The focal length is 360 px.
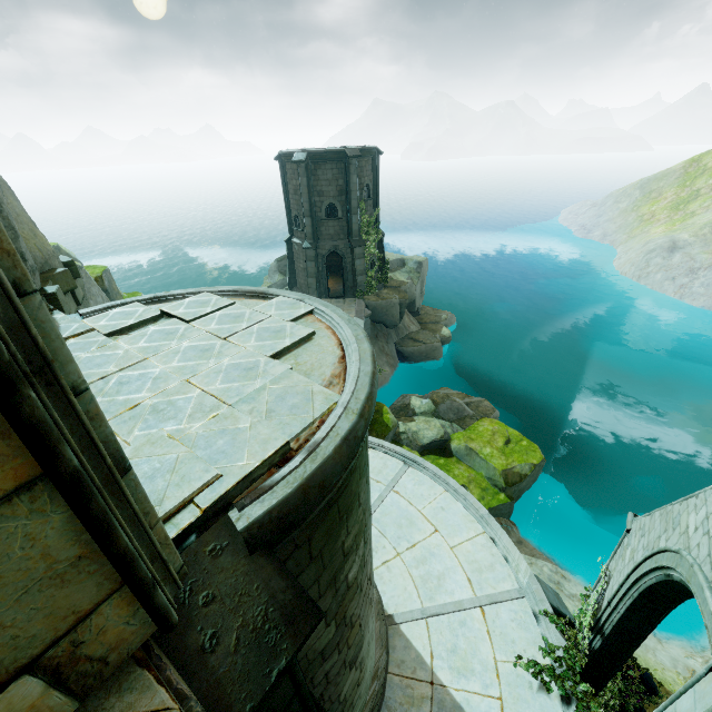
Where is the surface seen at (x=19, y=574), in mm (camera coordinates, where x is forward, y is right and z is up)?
(1328, -1255, -816)

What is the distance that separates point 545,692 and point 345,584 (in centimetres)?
670

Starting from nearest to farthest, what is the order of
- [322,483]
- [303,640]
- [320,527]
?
[303,640], [322,483], [320,527]

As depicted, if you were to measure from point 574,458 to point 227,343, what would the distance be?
30375 mm

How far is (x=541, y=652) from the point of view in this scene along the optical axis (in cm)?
826

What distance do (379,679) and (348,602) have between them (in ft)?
15.8

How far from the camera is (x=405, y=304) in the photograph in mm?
27984

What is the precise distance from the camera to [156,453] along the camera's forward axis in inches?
122

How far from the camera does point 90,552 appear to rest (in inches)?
59.9

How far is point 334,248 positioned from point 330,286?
15.2 feet

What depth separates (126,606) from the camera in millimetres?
1742

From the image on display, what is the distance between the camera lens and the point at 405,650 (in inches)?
331

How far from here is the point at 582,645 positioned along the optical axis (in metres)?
8.66

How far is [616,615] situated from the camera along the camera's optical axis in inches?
313

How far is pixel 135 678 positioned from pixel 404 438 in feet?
51.2

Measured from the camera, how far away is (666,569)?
6.03 m

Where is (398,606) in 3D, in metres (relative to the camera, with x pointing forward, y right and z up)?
(9.20, 1.11, -6.48)

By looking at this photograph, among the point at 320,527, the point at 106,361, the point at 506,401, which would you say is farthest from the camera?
the point at 506,401

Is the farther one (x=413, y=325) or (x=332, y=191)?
(x=413, y=325)

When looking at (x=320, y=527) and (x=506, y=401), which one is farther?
(x=506, y=401)

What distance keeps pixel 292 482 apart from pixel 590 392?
39400 millimetres

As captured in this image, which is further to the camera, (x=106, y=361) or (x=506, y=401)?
(x=506, y=401)

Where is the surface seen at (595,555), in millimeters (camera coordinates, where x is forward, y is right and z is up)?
(15734, 10596, -8826)
